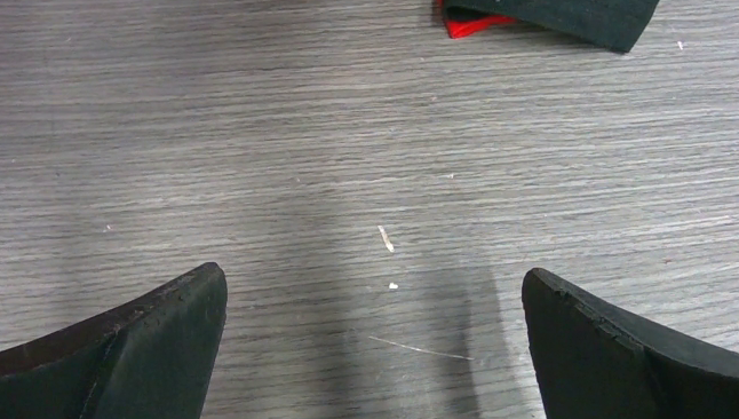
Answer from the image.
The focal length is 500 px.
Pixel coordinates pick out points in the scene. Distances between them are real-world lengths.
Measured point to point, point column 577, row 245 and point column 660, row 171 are 5.0 centimetres apart.
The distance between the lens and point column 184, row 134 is 19.5 centimetres.
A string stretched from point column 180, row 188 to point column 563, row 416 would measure 14.9 centimetres.
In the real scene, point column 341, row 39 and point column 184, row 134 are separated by 7.6 centimetres, point to point.
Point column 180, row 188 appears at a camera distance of 18.7 centimetres.
